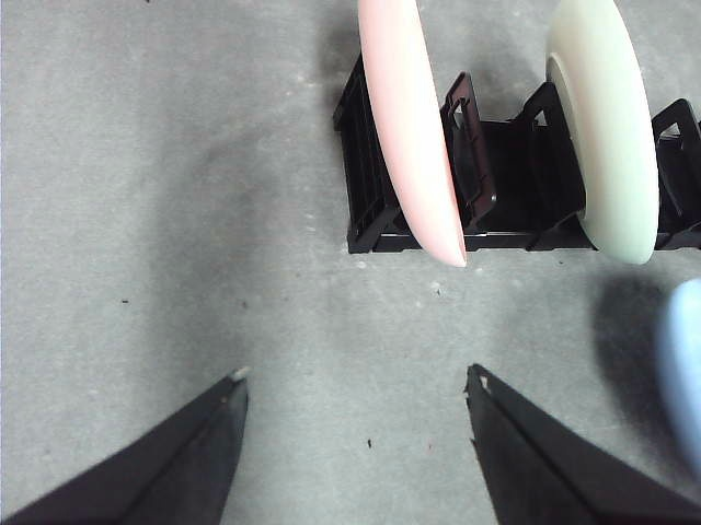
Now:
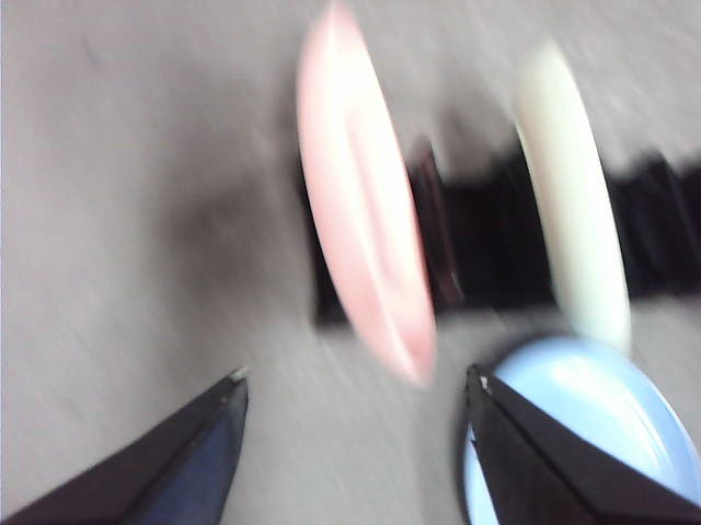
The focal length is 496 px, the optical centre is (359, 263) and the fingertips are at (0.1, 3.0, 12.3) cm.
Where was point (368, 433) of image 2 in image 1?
[402, 367]
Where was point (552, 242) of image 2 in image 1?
[589, 172]
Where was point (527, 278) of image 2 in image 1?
[559, 216]
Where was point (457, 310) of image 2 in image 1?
[489, 247]
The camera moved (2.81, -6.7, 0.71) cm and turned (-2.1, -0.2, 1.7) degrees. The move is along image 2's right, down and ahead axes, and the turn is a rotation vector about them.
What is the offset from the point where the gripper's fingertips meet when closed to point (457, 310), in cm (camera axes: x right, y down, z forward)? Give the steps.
Same point in image 1: (489, 247)
Lens distortion: small
With the camera's turn undone = (489, 247) rotated by (2.1, 0.2, -1.7) degrees = (490, 225)
Shift in y = 225 - 310 = -85 px
Pixels from centre = 225 - 263 = -38 px
Depth = (focal length * move down - pixels from centre * move ahead) / shift = (496 * (-6.7) - (-38) * 0.71) / (-85) = (-3323.2 - (-26.98)) / (-85) = -3296.22 / (-85) = 38.8 cm
Right of the camera = (x - centre x) * depth / focal length = (457 - 359) * 38.8 / 496 = 7.7 cm
Down from the camera = (y - centre y) * depth / focal length = (310 - 263) * 38.8 / 496 = 3.7 cm
From the fingertips = (right, down, depth) - fingertips = (7.7, 3.7, 38.8) - (0.1, 3.0, 12.3) = (7.6, 0.7, 26.5) cm
Is that point where the fingertips would close? no
